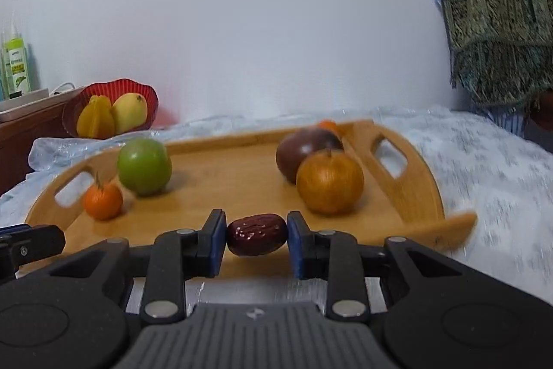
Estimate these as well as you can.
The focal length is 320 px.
would the golden-brown round fruit at [329, 182] be more than 4.2 centimetres across
a: No
b: Yes
b
Which is nearer in depth, the golden-brown round fruit at [329, 182] or the round green apple at [144, 166]?
a: the round green apple
b: the golden-brown round fruit
b
